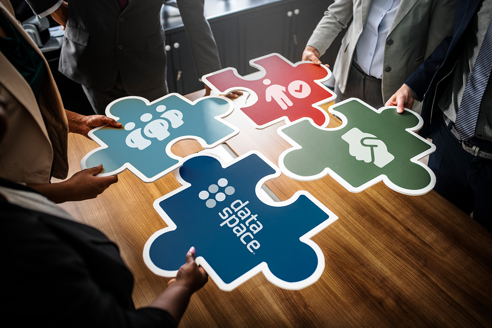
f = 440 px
Is the blue puzzle piece @ 238,225 more than 0.3 metres in width? -> yep
Compare the depth of the blue puzzle piece @ 238,225 and the green puzzle piece @ 360,149; which is closer to the camera? -> That's the blue puzzle piece.
